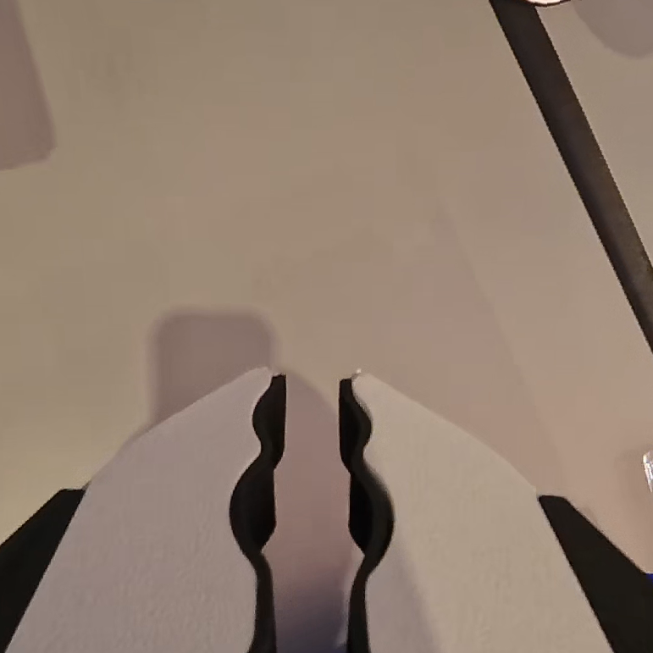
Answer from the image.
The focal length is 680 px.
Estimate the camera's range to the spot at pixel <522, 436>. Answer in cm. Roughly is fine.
32 centimeters
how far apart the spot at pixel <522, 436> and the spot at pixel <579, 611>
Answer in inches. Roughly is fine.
10 inches
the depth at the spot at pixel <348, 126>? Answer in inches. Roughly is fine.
13 inches
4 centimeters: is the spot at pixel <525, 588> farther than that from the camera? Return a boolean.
True
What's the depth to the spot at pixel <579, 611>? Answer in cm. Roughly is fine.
7 centimeters
